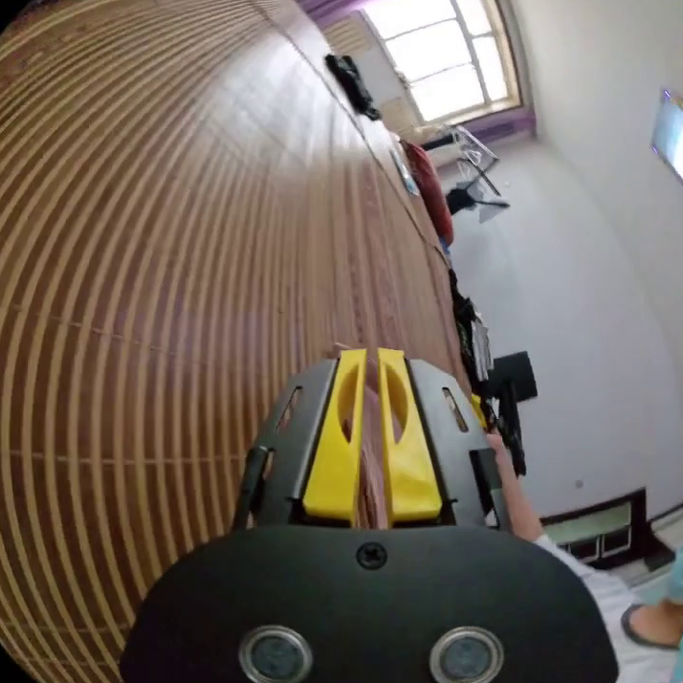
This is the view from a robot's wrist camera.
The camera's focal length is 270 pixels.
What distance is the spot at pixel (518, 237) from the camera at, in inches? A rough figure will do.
Maybe 134 inches.
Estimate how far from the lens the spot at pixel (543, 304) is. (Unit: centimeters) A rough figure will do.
I'd say 307 centimeters.
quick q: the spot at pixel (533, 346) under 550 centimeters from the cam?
Yep.
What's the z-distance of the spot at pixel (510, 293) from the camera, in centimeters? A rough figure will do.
About 339 centimeters.
